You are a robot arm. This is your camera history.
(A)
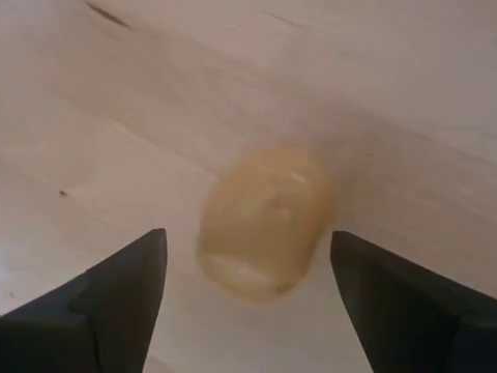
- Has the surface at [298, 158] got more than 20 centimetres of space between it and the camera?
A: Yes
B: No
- B
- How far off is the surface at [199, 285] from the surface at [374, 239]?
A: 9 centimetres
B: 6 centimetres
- A
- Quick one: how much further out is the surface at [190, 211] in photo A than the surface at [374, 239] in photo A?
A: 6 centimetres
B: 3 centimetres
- A
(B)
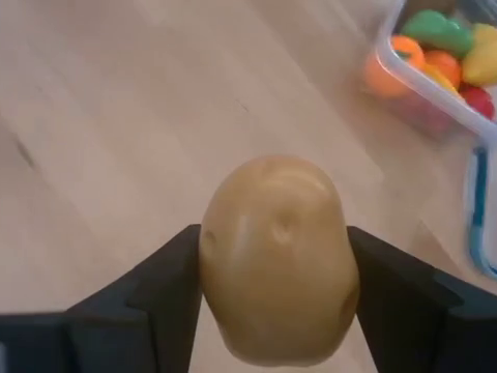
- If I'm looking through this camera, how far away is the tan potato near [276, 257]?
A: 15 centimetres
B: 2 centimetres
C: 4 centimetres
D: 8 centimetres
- D
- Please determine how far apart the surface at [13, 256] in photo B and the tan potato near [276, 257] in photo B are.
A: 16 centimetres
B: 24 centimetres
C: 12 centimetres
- B
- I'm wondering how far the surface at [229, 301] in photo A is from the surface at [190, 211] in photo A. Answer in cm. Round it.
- 4 centimetres
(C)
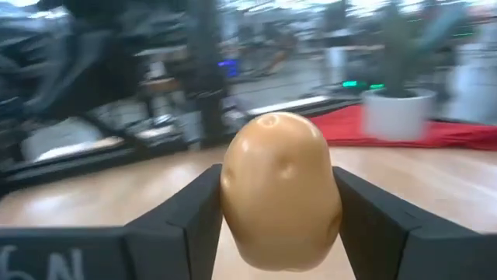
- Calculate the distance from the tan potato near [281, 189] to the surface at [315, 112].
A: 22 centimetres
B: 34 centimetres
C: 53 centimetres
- C
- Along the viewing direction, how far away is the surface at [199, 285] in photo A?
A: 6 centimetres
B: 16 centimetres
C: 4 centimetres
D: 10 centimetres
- B
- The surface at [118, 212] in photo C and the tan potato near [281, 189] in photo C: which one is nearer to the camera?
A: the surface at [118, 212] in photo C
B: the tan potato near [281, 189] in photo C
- B
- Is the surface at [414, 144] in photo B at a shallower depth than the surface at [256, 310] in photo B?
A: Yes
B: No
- B
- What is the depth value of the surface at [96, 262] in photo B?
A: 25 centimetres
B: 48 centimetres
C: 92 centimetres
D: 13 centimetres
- A
